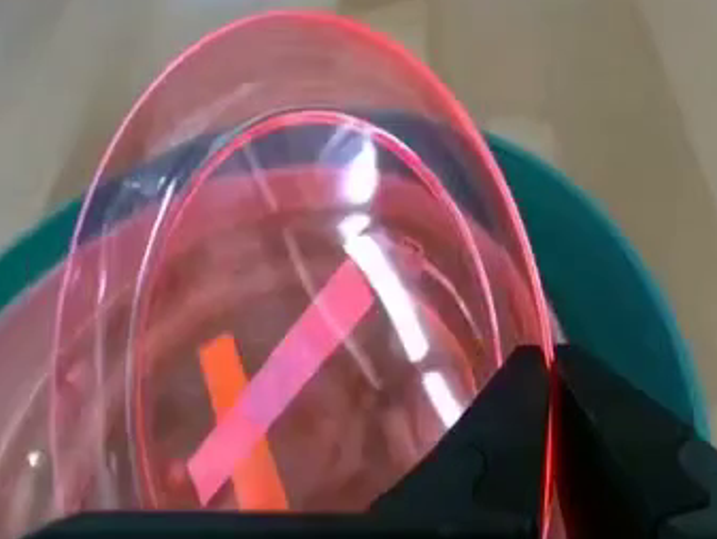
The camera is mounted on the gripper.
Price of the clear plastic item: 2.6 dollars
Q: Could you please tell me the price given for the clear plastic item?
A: 2.6 dollars
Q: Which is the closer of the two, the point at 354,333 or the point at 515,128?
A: point at 354,333
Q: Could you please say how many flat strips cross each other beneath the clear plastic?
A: There are two flat strips crossing each other.
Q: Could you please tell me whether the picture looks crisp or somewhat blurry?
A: The picture looks somewhat blurry.
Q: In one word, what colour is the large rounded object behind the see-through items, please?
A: Teal
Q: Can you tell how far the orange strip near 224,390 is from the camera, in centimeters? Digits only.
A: 17.4
